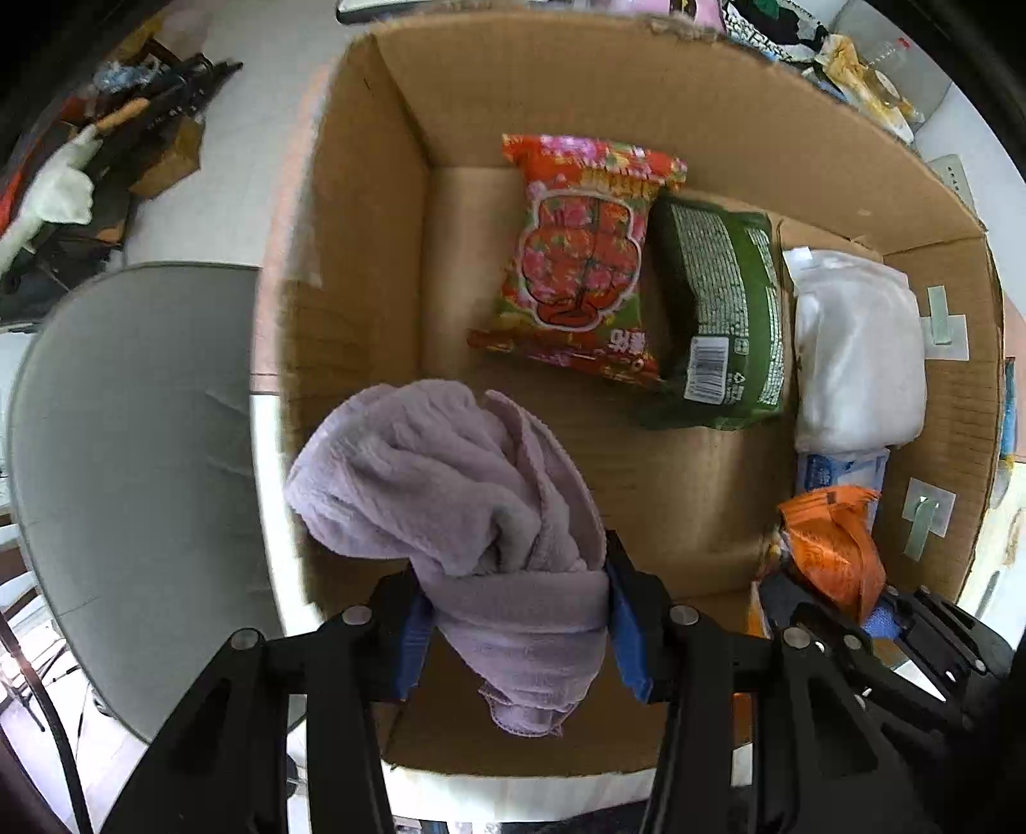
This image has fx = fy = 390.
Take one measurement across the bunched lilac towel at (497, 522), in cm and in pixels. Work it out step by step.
True size ≈ 5.0 cm
Edges: (424, 593), (567, 454)
Size in the image = √((567 - 424)² + (593 - 454)²) = 199 px
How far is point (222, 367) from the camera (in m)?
0.23
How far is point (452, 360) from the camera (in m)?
0.18
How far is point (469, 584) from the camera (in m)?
0.09
